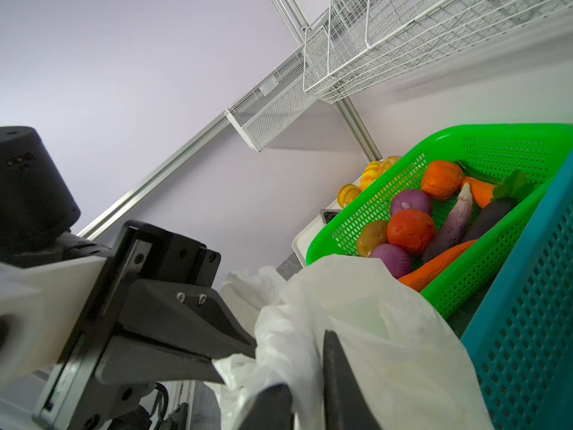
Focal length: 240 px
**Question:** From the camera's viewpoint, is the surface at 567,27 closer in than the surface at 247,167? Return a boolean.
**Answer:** True

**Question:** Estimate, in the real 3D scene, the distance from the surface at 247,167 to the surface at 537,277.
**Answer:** Approx. 24.0 in

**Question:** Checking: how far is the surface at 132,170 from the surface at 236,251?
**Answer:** Approx. 12.7 in

